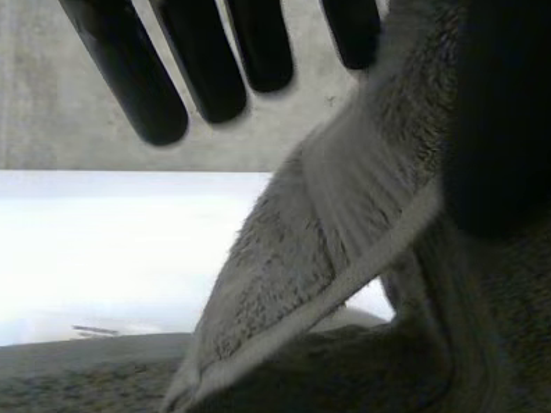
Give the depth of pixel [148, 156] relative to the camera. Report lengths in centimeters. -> 66.8 cm
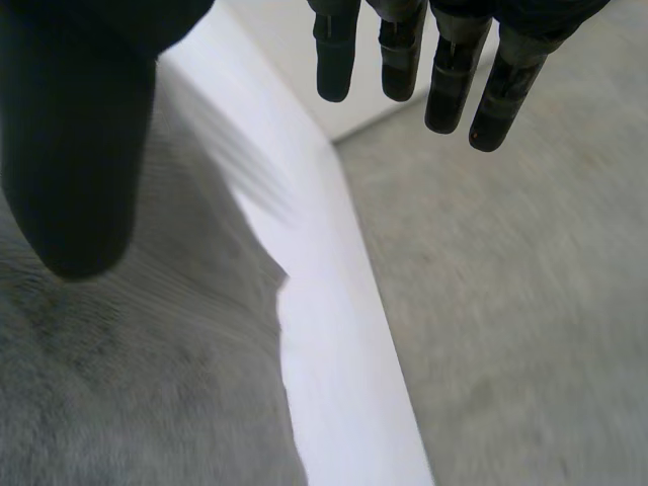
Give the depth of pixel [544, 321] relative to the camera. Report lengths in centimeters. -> 57.6 cm
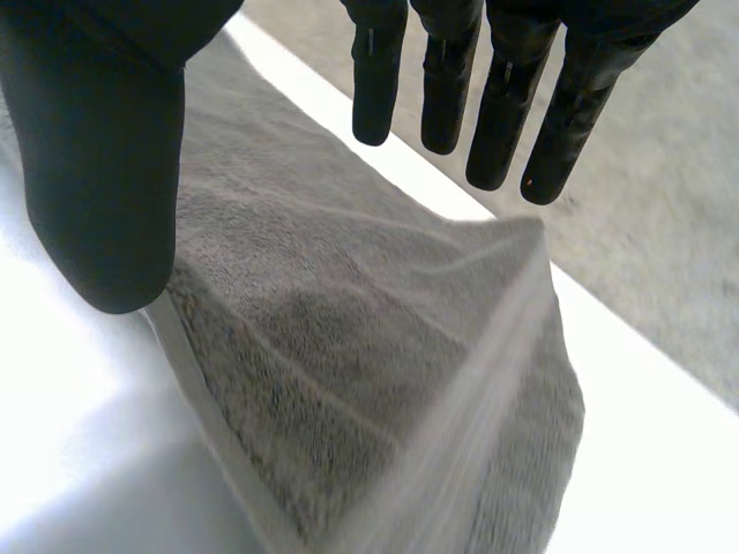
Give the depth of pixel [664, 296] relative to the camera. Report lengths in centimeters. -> 55.9 cm
